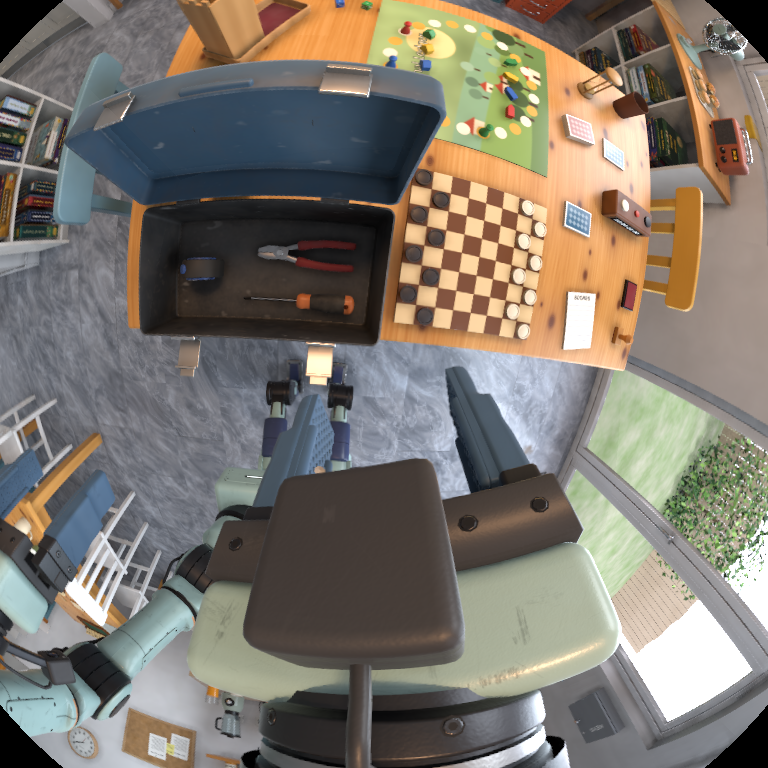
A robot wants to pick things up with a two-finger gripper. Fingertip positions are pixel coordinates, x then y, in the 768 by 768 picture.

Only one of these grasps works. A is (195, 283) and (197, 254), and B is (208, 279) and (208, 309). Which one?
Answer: A

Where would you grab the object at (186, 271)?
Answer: [[201, 285], [203, 251]]

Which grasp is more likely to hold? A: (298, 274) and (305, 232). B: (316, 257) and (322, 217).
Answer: A

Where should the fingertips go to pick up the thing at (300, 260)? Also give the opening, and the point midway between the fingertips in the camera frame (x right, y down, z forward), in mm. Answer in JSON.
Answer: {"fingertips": [[303, 273], [309, 233]], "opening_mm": 74, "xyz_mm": [-137, -230, 486]}

